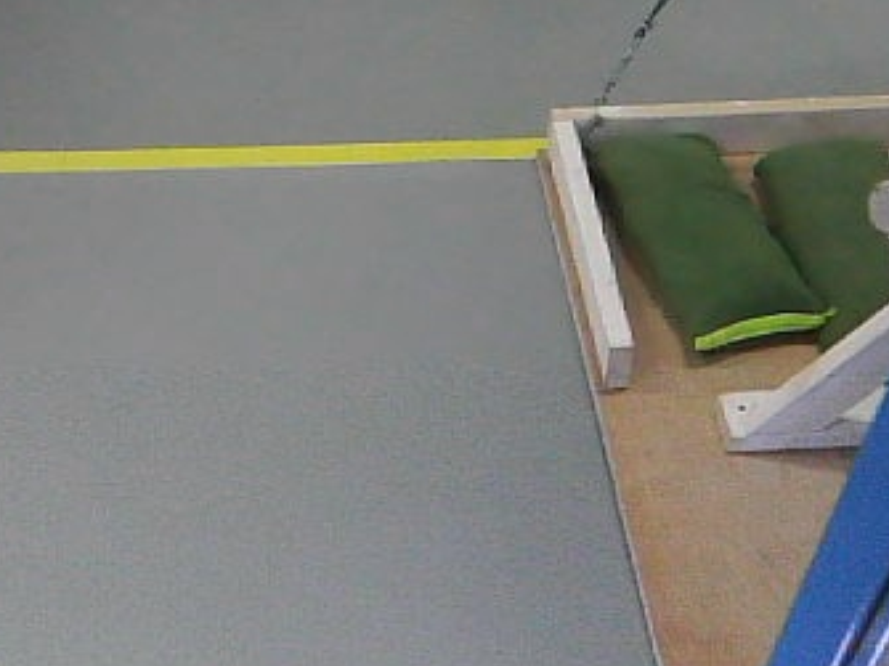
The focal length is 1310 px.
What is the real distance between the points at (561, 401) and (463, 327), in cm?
19.6
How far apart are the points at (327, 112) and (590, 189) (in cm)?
49.8
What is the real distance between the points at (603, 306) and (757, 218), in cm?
35.9
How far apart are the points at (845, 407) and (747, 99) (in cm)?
71.1
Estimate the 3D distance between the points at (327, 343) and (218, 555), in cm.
39.8
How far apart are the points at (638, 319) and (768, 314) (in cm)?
17.7
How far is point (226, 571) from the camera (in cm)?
159.7
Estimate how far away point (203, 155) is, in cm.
212.1
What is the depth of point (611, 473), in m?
1.679
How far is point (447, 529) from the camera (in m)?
1.644
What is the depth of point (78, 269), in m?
1.968
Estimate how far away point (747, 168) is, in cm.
208.6
